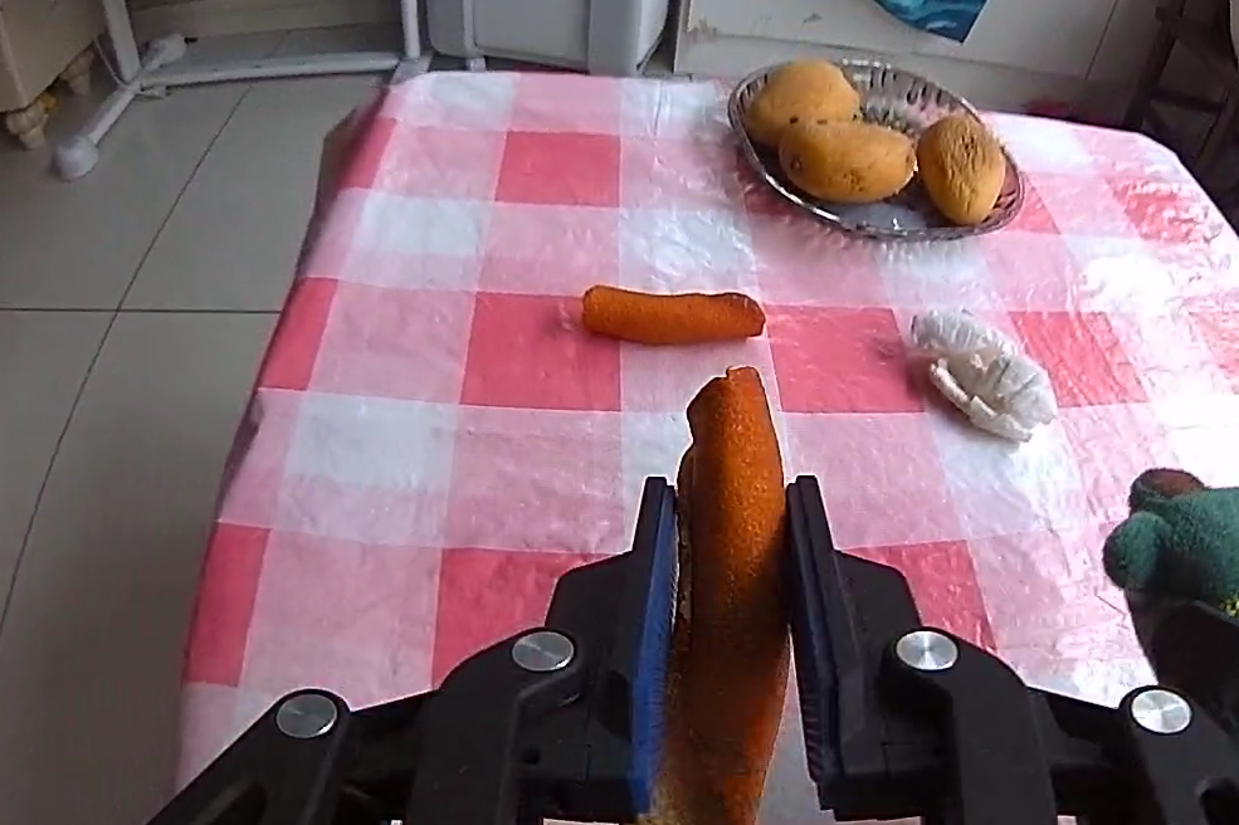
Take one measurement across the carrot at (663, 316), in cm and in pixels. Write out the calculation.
Actual span: about 6.7 cm
Endpoints: (581, 312), (764, 322)
Span in the image = sqrt((764 - 581)^2 + (322 - 312)^2) = 183 px
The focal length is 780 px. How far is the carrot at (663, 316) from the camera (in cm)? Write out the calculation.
Depth = focal length * actual span / span in the image = 780 * 6.7 / 183 = 28.6 cm
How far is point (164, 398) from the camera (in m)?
0.71
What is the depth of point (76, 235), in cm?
84.7
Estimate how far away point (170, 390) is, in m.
0.71
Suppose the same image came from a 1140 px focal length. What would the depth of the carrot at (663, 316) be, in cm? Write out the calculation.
Depth = focal length * actual span / span in the image = 1140 * 6.7 / 183 = 41.7 cm
